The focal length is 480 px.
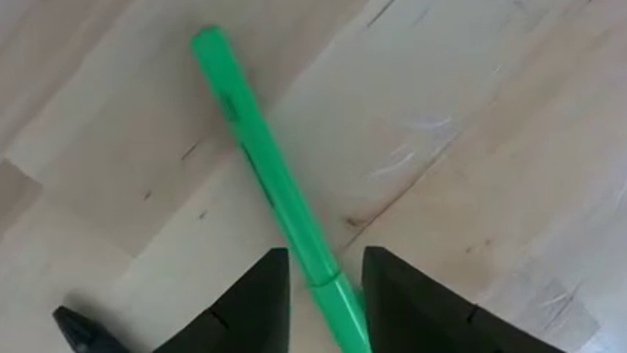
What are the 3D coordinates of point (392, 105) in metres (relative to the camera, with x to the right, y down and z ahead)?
(0.022, -0.020, 0.137)

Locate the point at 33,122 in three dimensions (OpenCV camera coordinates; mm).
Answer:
(-75, -14, 124)

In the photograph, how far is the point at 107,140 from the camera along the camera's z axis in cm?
12.8

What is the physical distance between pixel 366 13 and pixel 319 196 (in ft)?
0.170

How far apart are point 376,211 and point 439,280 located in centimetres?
3.1

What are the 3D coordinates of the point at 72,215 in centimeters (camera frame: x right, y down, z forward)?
(-6.8, 1.1, 13.1)

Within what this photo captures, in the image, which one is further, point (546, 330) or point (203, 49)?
point (546, 330)

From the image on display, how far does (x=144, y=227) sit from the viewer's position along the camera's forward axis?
13.4 centimetres

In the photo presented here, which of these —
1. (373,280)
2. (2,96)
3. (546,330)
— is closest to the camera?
(373,280)

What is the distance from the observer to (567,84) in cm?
14.4

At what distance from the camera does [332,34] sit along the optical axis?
130mm

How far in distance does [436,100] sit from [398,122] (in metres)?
0.013

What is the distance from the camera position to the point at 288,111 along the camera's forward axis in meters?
0.133

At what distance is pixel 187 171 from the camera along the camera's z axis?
133mm

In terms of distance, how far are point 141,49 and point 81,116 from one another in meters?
0.025

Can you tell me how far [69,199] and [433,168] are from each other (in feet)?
0.343

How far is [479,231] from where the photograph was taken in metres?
0.149

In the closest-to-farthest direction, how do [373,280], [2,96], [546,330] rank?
1. [373,280]
2. [2,96]
3. [546,330]

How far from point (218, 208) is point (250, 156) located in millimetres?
20

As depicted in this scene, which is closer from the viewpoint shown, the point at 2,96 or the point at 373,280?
the point at 373,280

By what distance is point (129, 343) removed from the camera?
140 mm

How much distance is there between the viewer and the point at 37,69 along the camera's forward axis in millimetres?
122

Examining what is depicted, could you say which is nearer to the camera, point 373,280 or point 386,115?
point 373,280
